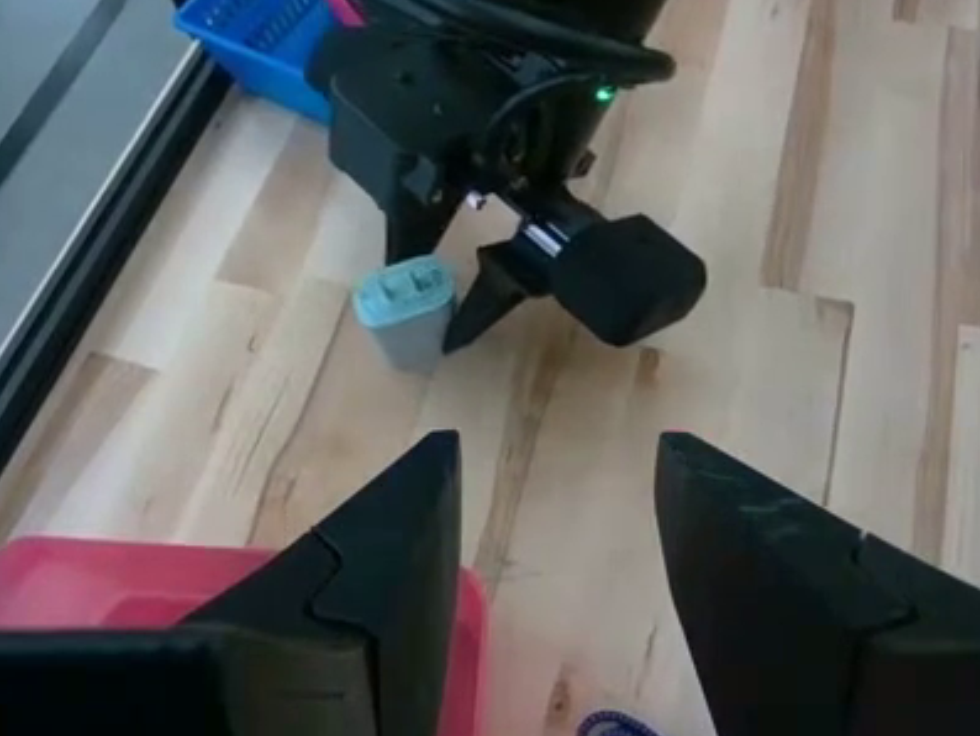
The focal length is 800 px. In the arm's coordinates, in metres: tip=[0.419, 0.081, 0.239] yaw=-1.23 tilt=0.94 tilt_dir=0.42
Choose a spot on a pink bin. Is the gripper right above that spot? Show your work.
Pink bin: pixel (55, 581)
Spot straight below the gripper: (582, 710)
Error right in the picture ~ -0.196 m
Error up in the picture ~ 0.041 m
Picture right, in the arm's axes = (cos(yaw), sin(yaw)) = (cos(-1.23), sin(-1.23)) = (0.334, -0.942)
Picture up, in the arm's axes = (-sin(yaw), cos(yaw)) = (0.942, 0.334)
Move = error right * picture right + error up * picture up = -0.196 * (0.334, -0.942) + 0.041 * (0.942, 0.334) = (-0.027, 0.198) m
Target = tip + move = (0.419, 0.081) + (-0.027, 0.198) = (0.392, 0.279) m
Distance to move = sqrt((-0.027)**2 + 0.198**2) = 0.200 m
Lined up (within 0.02 m)? 0.200 >= 0.02, so no
